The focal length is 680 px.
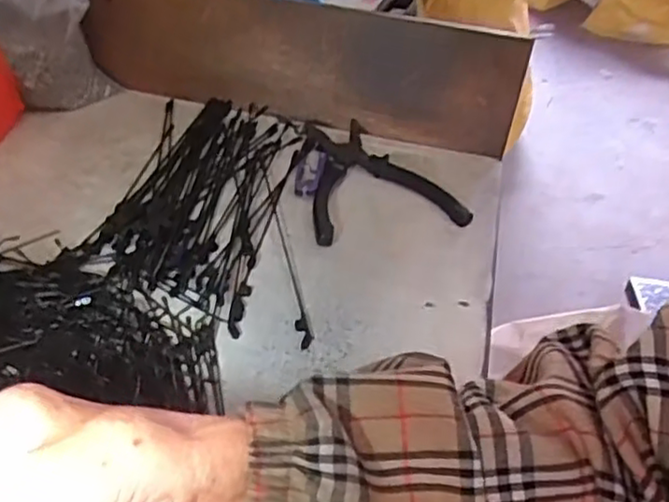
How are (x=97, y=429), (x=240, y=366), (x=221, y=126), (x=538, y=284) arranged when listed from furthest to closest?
1. (x=538, y=284)
2. (x=221, y=126)
3. (x=240, y=366)
4. (x=97, y=429)

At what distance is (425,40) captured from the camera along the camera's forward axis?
0.591 meters

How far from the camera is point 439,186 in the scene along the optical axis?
58.0 centimetres

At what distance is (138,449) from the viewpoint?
0.243 metres

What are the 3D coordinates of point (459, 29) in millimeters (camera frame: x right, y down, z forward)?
(107, -191, 588)

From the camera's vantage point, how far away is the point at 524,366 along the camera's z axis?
352 millimetres

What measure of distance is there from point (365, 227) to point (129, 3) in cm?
31.5

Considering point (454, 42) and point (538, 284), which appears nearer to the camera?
point (454, 42)

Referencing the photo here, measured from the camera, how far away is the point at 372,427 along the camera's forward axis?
0.273 meters

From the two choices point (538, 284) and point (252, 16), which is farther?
point (538, 284)

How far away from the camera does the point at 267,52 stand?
24.71 inches

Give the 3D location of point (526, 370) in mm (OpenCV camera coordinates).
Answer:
(96, 60, 344)

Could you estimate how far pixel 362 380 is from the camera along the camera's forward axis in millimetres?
281

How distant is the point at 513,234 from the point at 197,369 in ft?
5.657

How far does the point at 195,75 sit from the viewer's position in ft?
2.139

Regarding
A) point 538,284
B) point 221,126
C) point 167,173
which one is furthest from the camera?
point 538,284

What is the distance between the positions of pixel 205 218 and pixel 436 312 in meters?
0.186

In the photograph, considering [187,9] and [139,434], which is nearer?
[139,434]

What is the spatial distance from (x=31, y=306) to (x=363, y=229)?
0.245m

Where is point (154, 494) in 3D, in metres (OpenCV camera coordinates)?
(-0.064, 0.087, 0.243)

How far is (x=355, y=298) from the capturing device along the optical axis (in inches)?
18.17

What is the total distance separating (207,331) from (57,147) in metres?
0.262

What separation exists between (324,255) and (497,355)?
0.389 meters
